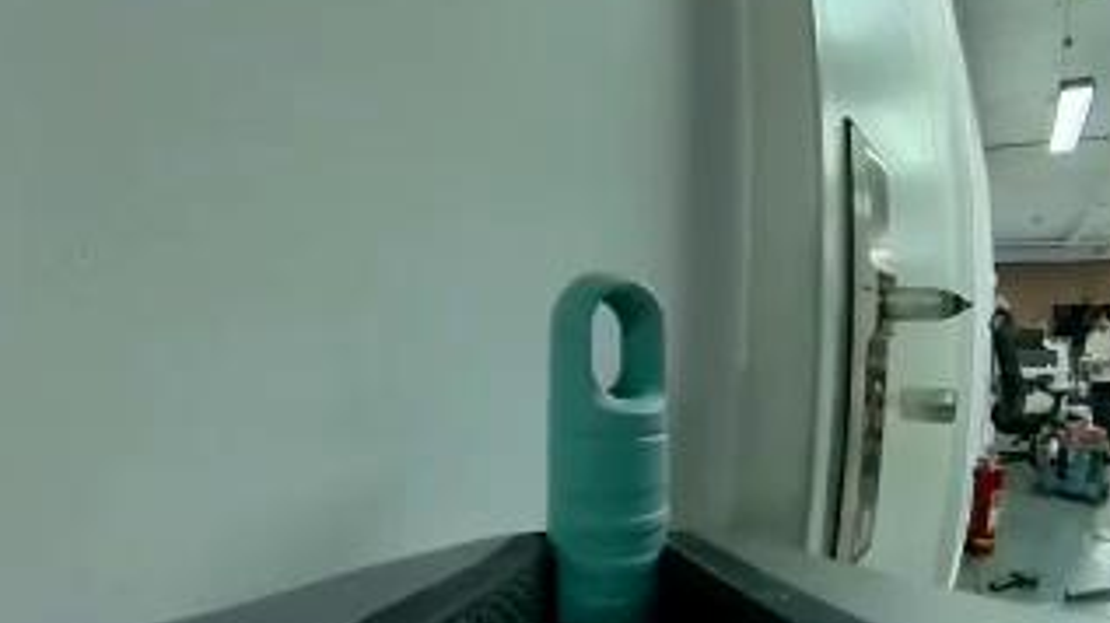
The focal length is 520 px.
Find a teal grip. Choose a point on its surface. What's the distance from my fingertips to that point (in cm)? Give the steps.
Where the fingertips would meet: pixel (640, 526), depth: about 11.0 cm
Teal grip: pixel (607, 428), depth: about 9.2 cm
Ahead = object depth - fingertip depth = 9.2 - 11.0 = -1.8 cm
Right of the fingertips: about -0.7 cm
Down from the fingertips: about -2.7 cm
Straight-line distance = sqrt(ahead^2 + right^2 + down^2) = sqrt((-1.8)^2 + (-0.7)^2 + (-2.7)^2) = 3.3 cm
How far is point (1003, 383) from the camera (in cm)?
340.1
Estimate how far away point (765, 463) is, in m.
0.200
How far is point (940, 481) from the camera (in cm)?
86.3
